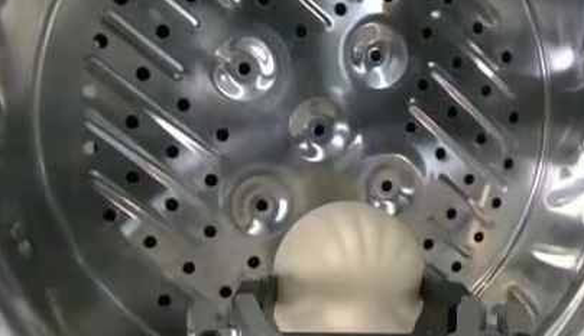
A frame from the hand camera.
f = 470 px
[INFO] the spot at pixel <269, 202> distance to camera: 26 centimetres.
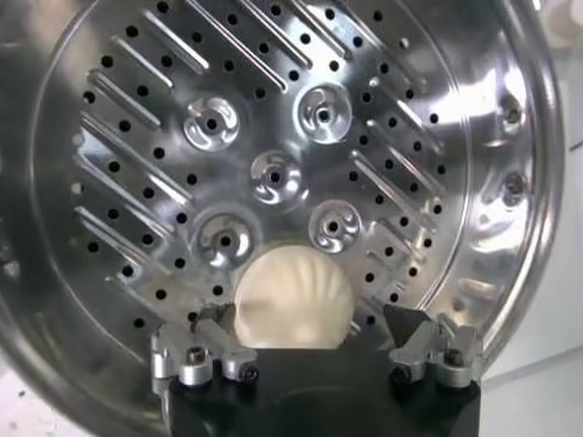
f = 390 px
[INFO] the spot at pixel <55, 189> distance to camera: 22 centimetres.
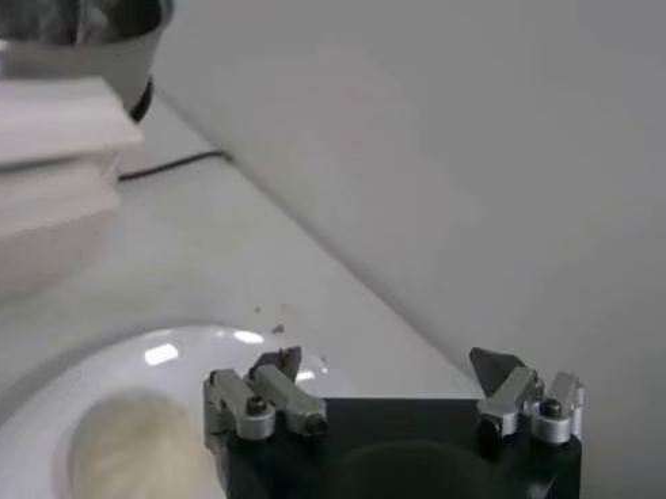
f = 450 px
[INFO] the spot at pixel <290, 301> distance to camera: 47 centimetres.
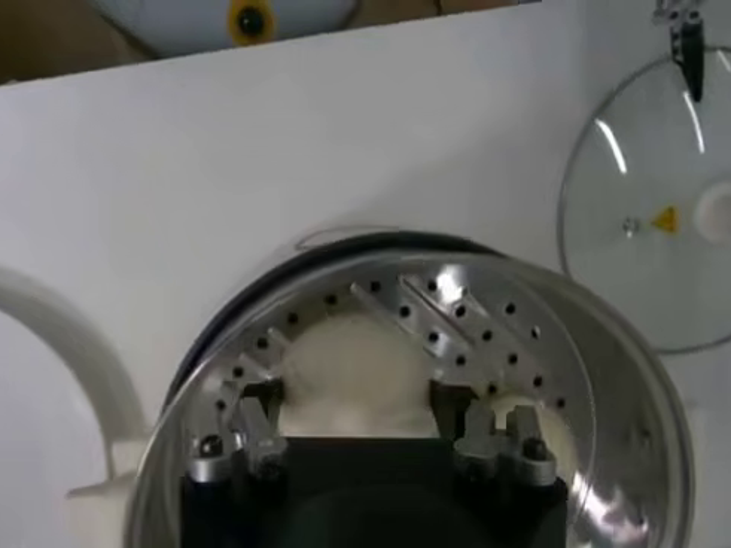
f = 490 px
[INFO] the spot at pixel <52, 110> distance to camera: 37 centimetres.
